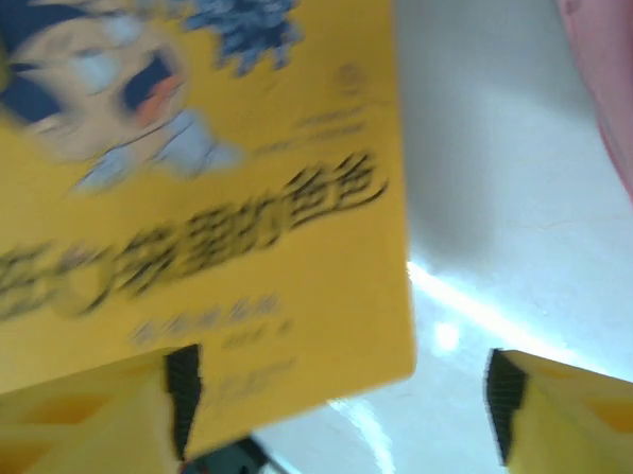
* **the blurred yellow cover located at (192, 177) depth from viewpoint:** 110 mm
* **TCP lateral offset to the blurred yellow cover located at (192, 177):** 40 mm to the left
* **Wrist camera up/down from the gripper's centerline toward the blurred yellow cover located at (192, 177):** up
